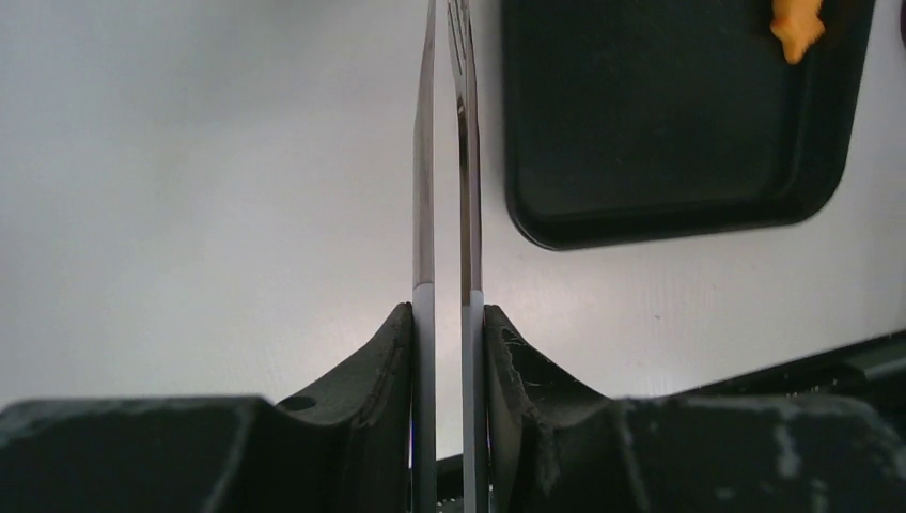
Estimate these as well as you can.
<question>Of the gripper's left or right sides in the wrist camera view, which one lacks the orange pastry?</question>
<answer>left</answer>
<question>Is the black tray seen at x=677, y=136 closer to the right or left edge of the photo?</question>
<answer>right</answer>
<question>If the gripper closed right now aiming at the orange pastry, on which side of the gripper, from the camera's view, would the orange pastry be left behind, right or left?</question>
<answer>right</answer>
